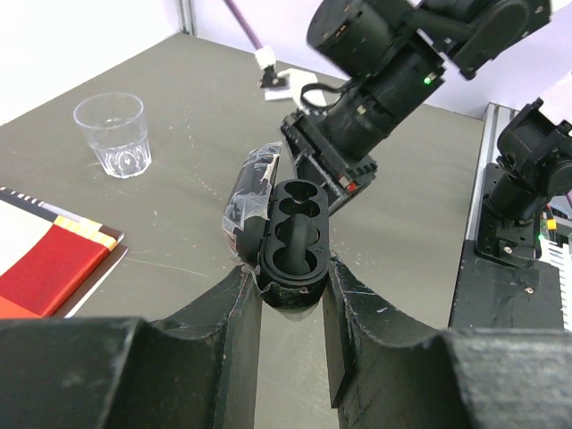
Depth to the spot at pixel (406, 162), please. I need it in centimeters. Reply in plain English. The camera sees the spot at pixel (406, 162) at a depth of 55.7 centimeters.
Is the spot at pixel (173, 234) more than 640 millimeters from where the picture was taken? No
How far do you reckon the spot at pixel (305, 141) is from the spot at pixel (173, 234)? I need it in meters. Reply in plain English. In the real scene, the spot at pixel (305, 141) and the spot at pixel (173, 234) are separated by 0.206 meters, point to point.
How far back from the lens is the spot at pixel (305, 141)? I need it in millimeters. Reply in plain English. Measured from the camera, the spot at pixel (305, 141) is 339 millimeters away.
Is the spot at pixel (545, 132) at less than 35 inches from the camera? Yes
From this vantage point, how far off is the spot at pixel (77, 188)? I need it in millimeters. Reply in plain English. The spot at pixel (77, 188) sits 469 millimeters from the camera.
